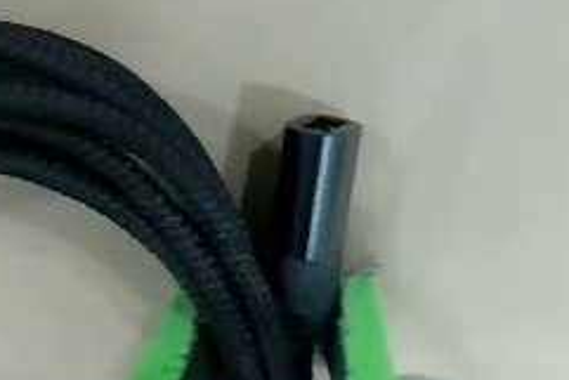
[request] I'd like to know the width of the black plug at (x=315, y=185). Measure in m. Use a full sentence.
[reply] From the image, the width of the black plug at (x=315, y=185) is estimated at 0.012m.
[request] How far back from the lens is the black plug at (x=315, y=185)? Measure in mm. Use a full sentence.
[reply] The distance from the camera to the black plug at (x=315, y=185) is 135mm.
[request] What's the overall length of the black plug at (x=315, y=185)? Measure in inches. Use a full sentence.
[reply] The maximum extent of the black plug at (x=315, y=185) is roughly 1.4in.
